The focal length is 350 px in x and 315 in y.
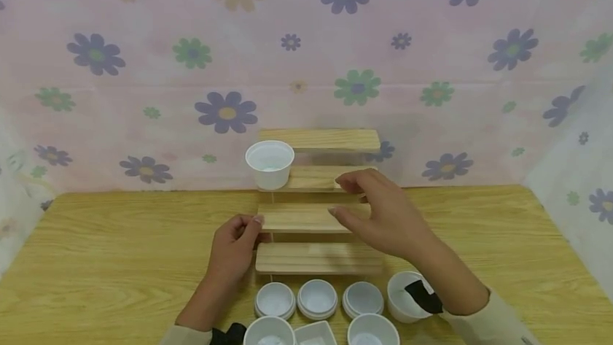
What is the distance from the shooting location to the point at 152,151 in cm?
62.7

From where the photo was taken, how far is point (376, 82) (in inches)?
20.72

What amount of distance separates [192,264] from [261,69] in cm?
38.6

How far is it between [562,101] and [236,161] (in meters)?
0.576

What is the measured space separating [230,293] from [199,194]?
0.942ft

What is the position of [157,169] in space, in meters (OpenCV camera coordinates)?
(-0.288, -0.006, 0.667)

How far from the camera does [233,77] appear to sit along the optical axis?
19.91 inches

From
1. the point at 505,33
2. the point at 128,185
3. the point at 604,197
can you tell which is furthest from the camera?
the point at 128,185

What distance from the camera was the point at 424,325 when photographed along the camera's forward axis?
0.591m

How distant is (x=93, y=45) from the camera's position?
451 mm

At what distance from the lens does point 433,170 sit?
710 mm

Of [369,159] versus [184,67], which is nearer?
[184,67]

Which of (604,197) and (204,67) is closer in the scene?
(204,67)

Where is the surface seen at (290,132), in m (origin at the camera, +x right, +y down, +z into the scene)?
(-0.027, -0.076, 0.591)

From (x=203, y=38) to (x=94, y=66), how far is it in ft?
0.544

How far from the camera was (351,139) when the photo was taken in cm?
58.4

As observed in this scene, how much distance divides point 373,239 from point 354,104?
9.76 inches

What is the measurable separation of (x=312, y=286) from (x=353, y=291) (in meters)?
0.063

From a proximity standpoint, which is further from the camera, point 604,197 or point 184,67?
point 604,197

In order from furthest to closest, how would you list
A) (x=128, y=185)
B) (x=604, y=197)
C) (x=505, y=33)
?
(x=128, y=185) > (x=604, y=197) > (x=505, y=33)

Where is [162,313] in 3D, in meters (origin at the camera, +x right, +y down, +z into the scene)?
(-0.222, 0.240, 0.547)

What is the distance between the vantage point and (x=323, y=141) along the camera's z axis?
0.589m

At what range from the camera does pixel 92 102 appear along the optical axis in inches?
20.77
